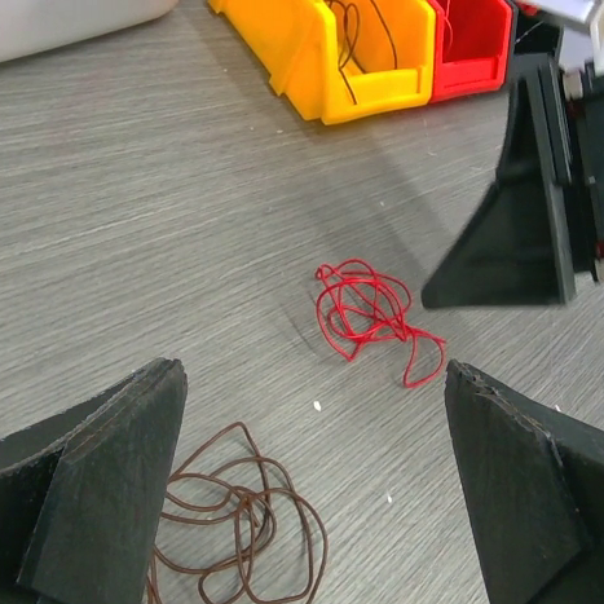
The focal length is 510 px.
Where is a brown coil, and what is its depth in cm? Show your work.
Position in the image: (248, 503)
Opposite edges: (172, 521), (322, 521)
Span in pixels = 322 - 172 = 150 px
True span ≈ 7.0 cm
Distance = focal length × true span / span in pixels = 510 × 7.0 / 150 = 23.8 cm
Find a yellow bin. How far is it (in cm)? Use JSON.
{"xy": [355, 80], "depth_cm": 35.5}
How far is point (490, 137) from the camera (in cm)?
48.9
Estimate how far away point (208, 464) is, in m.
0.23
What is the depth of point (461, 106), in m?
0.49
